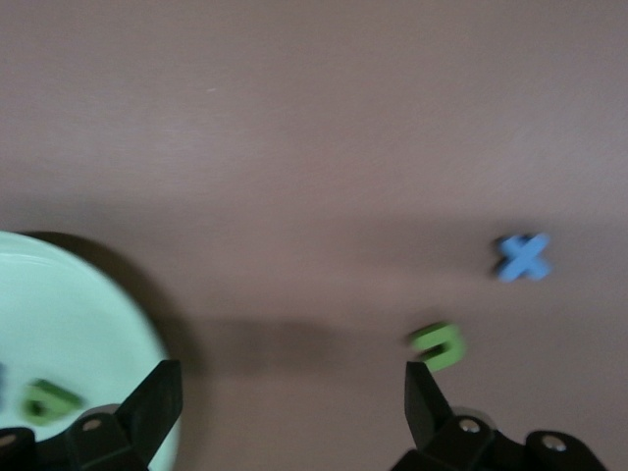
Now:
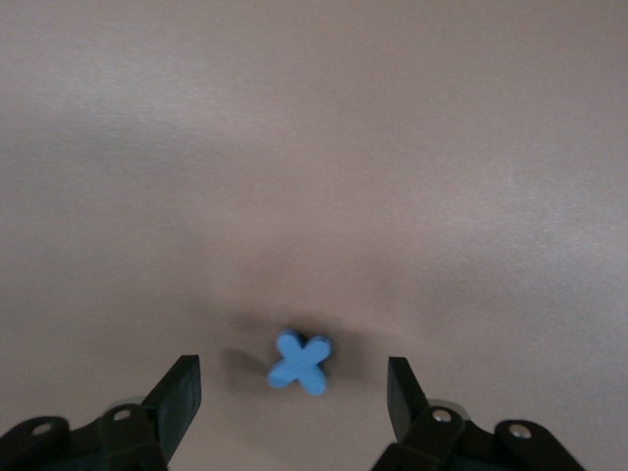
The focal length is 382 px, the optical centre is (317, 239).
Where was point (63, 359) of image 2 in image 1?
[338, 306]
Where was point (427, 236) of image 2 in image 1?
[597, 139]
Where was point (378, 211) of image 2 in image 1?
[555, 130]
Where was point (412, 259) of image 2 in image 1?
[589, 159]
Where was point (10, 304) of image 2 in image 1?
[290, 274]
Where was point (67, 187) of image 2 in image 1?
[317, 174]
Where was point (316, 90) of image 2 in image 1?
[491, 52]
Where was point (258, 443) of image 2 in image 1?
[499, 331]
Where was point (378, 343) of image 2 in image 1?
[576, 230]
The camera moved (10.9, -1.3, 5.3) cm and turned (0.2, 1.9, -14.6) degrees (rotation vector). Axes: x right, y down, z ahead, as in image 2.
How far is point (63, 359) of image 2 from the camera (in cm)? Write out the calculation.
Match in image 1: (338, 306)
Lens distortion: small
Without the rotation = (338, 306) rotated by (-0.2, -1.9, 14.6) degrees = (308, 309)
Parallax in x = 308 - 63 = 245 px
Pixels from centre = 308 - 317 = -9 px
Depth = (focal length × move right - pixels from centre × move ahead) / parallax = (382 × 10.9 - (-9) × 5.3) / 245 = (4163.8 - (-47.7)) / 245 = 4211.5 / 245 = 17.2 cm
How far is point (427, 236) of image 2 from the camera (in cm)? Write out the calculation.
Match in image 1: (597, 139)
Lens distortion: small
Without the rotation = (597, 139) rotated by (-0.2, -1.9, 14.6) degrees = (593, 213)
Parallax in x = 593 - 427 = 166 px
Pixels from centre = 593 - 317 = 276 px
Depth = (focal length × move right - pixels from centre × move ahead) / parallax = (382 × 10.9 - 276 × 5.3) / 166 = (4163.8 - 1462.8) / 166 = 2701 / 166 = 16.3 cm
